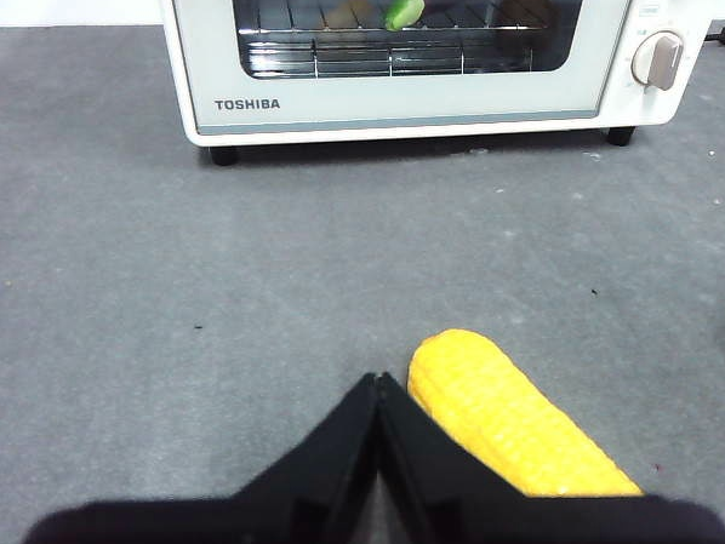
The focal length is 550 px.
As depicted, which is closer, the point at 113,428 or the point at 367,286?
the point at 113,428

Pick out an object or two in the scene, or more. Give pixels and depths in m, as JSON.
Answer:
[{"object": "table", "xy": [163, 304], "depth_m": 0.298}, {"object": "yellow corn", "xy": [513, 413], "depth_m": 0.194}]

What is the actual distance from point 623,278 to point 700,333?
5.1 cm

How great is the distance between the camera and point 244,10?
0.34m

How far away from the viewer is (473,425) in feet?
0.64

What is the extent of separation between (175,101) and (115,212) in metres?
0.18

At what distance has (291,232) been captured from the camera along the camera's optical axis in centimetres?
35.2

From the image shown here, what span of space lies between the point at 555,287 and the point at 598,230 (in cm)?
7.2

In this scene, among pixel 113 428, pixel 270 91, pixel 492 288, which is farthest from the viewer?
pixel 270 91

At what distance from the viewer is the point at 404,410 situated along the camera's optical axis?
0.11m

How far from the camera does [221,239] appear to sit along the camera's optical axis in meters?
0.34

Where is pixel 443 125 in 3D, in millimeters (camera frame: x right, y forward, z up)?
(58, 394, 105)

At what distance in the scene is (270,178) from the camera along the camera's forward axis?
40.2 centimetres

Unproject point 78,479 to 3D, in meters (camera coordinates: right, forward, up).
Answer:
(-0.112, 0.220, -0.082)

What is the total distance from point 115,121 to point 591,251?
38.7 centimetres

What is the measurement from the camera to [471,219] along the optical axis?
1.200 ft

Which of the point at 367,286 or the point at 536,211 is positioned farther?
the point at 536,211

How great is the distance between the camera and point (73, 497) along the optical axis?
21.5 cm
